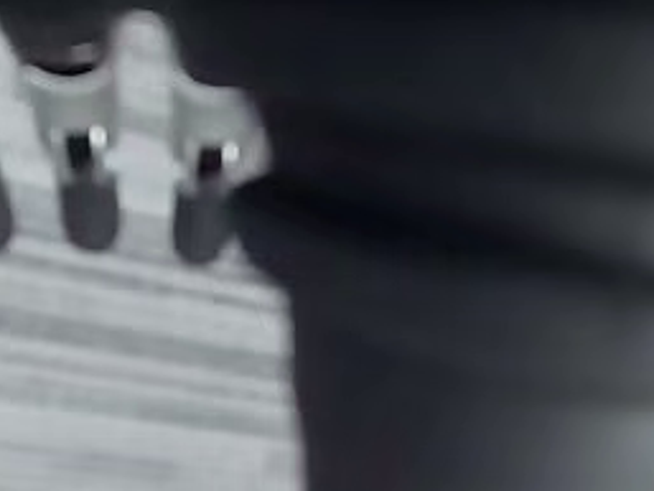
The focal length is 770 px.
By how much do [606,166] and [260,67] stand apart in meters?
0.024

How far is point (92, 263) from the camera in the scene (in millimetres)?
656

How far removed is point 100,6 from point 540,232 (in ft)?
0.129

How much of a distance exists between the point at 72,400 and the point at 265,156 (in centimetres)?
59.1

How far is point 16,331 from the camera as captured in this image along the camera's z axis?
60.2 cm

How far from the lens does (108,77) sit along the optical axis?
142mm

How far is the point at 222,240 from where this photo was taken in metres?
0.161

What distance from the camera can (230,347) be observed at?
694mm

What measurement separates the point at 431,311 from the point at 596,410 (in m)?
0.015

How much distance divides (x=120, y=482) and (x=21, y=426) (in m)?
0.094

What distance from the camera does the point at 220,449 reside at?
654 mm

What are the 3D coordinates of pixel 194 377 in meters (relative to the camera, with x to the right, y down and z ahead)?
(-0.116, 0.114, 0.666)

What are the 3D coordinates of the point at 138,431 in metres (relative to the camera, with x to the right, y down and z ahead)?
(-0.158, 0.154, 0.622)

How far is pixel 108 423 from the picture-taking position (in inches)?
24.07

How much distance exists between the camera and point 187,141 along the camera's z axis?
0.131m

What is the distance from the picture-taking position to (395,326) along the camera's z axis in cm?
6.1

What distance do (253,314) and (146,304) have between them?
10.4 cm

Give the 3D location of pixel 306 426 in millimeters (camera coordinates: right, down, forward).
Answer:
(-2, 18, 76)
